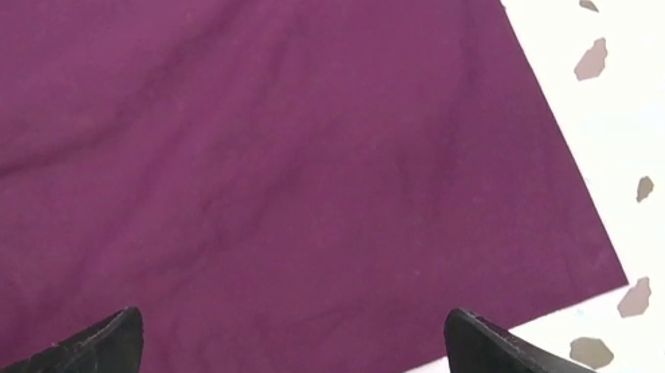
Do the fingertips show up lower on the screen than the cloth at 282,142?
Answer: yes
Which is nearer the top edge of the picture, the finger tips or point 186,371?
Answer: the finger tips
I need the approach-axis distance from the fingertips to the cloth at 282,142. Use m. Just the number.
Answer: 0.145
